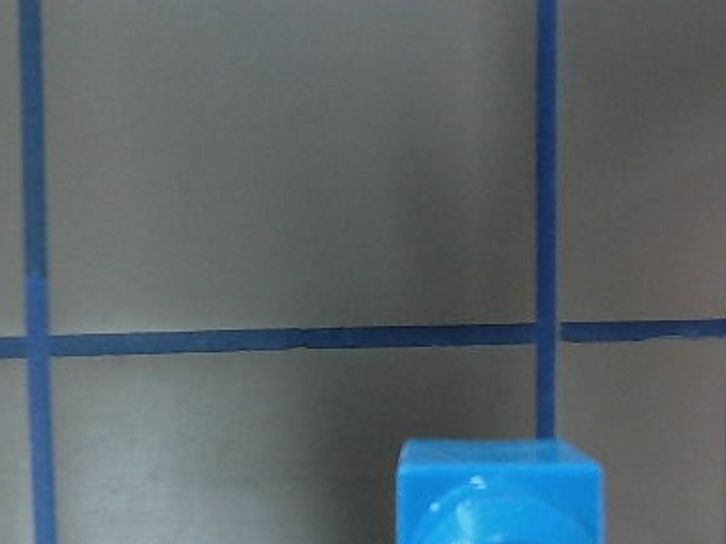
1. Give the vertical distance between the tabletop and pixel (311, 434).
About 0.000 metres
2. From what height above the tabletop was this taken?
About 0.415 metres
